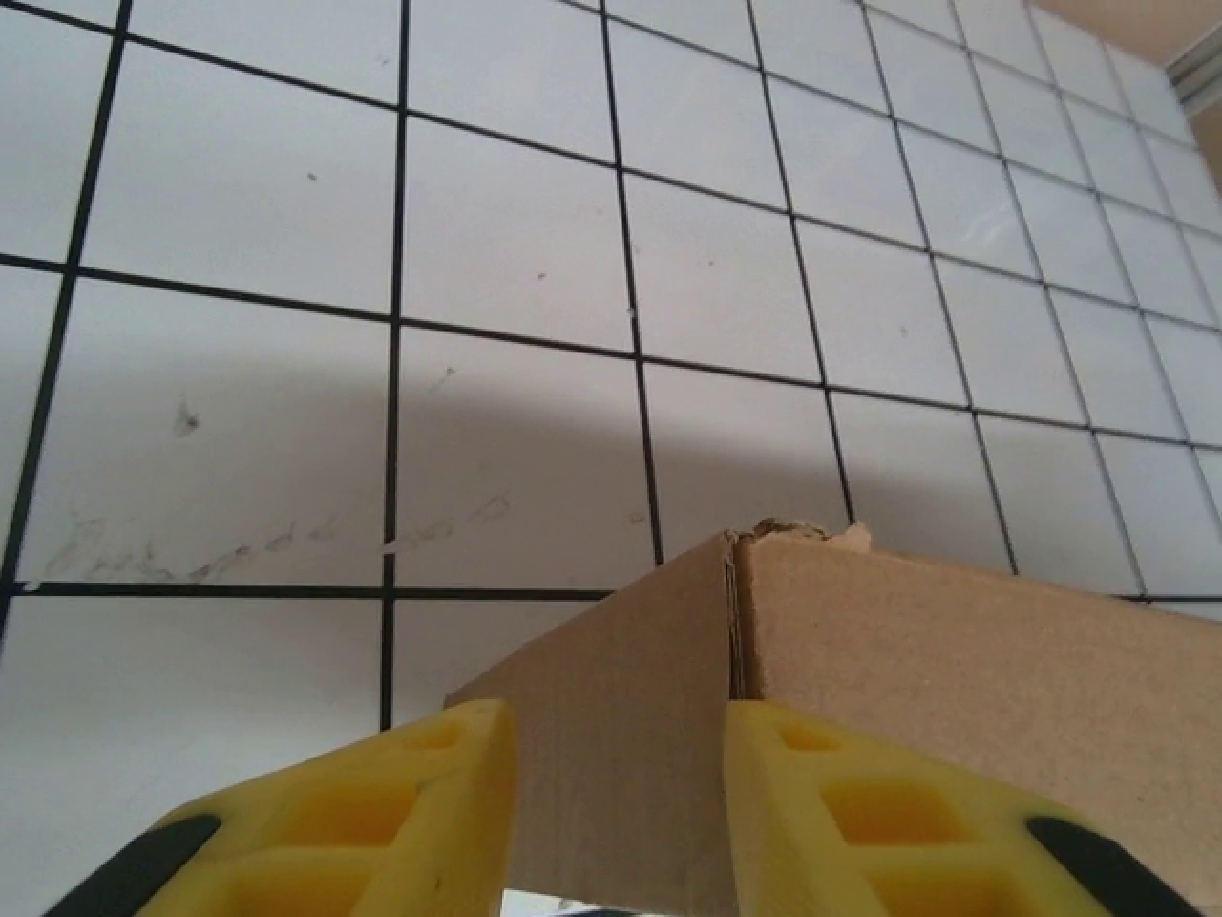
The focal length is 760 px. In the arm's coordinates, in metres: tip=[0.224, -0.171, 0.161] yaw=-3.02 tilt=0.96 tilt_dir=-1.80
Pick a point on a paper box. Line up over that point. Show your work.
Paper box: pixel (955, 707)
Going straight down, the gripper lands at: (380, 768)
Error right in the picture ≈ 0.060 m
Error up in the picture ≈ 0.007 m
Picture right, in the arm's axes = (cos(yaw), sin(yaw)) = (cos(-3.02), sin(-3.02)) = (-0.993, -0.121)
Picture up, in the arm's axes = (-sin(yaw), cos(yaw)) = (0.121, -0.993)
Move = error right · picture right + error up · picture up = 0.060 · (-0.993, -0.121) + 0.007 · (0.121, -0.993) = (-0.059, -0.014) m
Target = tip + move = (0.224, -0.171) + (-0.059, -0.014) = (0.165, -0.185) m
Distance to move = √((-0.059)² + (-0.014)²) = 0.061 m
Lined up before moving (within 0.02 m)? 0.061 ≥ 0.02, so no
